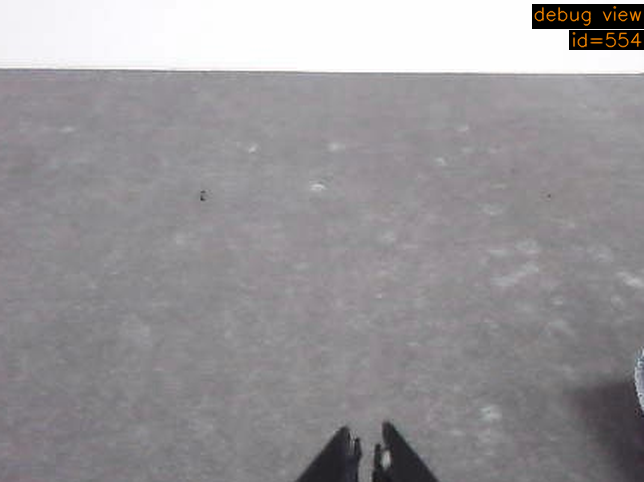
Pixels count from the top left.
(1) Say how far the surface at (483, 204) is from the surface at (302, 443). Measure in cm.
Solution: 24.7
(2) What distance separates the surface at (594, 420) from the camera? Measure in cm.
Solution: 28.4
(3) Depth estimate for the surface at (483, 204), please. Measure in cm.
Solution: 46.3
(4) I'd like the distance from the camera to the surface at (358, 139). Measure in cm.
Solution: 56.0
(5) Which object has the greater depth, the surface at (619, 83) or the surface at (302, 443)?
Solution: surface at (619, 83)
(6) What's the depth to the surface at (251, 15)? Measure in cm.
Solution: 68.4
